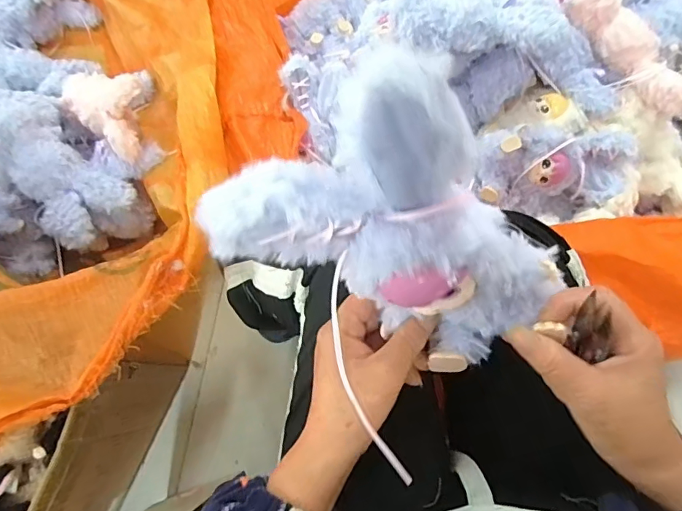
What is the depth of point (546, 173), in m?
0.63
